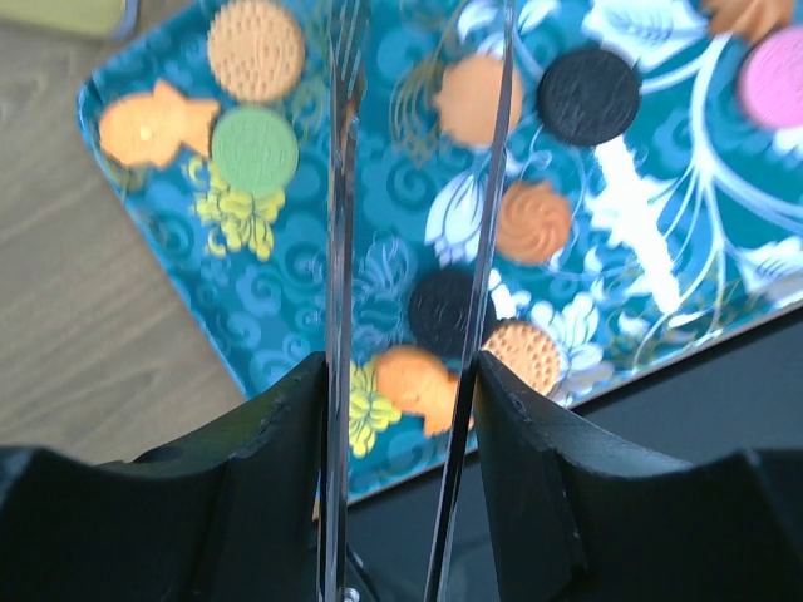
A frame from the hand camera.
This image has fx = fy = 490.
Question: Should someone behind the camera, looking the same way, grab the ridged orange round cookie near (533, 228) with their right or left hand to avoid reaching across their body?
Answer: Right

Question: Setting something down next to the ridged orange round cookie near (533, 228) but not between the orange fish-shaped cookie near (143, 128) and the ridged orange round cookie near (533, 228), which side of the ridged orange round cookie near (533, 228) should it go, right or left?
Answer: Right

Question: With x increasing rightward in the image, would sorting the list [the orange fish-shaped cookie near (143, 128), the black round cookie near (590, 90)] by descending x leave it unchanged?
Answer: No

